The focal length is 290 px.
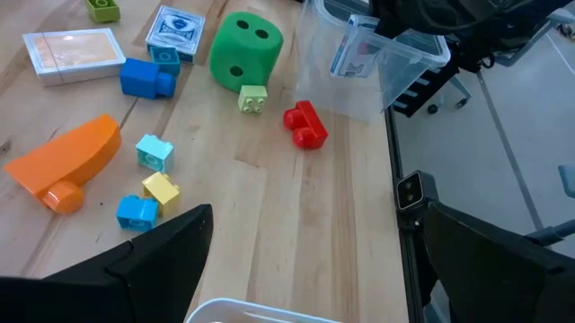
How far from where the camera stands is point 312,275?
31.4 centimetres

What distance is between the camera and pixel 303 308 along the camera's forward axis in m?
0.294

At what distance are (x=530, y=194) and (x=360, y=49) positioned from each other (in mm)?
2360

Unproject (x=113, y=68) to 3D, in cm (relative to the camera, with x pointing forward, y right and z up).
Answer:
(35.3, -21.6, 11.7)

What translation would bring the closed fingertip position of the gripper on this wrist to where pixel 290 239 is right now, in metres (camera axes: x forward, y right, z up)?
(0.218, -0.009, -0.066)

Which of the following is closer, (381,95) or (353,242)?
(353,242)

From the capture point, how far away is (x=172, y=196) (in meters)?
0.278

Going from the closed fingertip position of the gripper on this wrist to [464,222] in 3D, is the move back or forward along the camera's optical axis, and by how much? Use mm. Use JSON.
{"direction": "back", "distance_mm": 25}

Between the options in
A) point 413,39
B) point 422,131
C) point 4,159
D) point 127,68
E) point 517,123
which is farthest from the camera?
point 517,123

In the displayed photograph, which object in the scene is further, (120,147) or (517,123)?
(517,123)

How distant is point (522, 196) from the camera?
2.004 meters

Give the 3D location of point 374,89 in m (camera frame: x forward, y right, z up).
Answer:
(0.414, 0.120, 0.107)

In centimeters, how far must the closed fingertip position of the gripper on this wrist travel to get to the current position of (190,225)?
4.6

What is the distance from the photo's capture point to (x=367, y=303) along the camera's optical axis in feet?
1.045

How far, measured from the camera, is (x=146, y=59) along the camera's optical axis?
1.293ft

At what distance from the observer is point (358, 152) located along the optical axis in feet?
1.422

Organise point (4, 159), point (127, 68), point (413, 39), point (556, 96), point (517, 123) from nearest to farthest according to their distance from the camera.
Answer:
point (4, 159), point (127, 68), point (413, 39), point (517, 123), point (556, 96)

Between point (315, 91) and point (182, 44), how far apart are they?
0.200 metres

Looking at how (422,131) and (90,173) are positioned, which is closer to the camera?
(90,173)

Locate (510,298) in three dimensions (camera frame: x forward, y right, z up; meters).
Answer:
(0.068, 0.052, -0.032)

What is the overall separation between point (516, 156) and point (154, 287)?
2.803 metres

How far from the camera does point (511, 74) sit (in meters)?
2.964

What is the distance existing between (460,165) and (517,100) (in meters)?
1.389

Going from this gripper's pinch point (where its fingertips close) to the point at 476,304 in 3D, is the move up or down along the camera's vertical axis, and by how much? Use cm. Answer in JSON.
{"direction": "down", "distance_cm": 1.9}

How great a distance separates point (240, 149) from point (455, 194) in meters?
1.815

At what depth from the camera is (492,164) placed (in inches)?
81.97

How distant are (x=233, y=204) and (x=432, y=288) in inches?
10.37
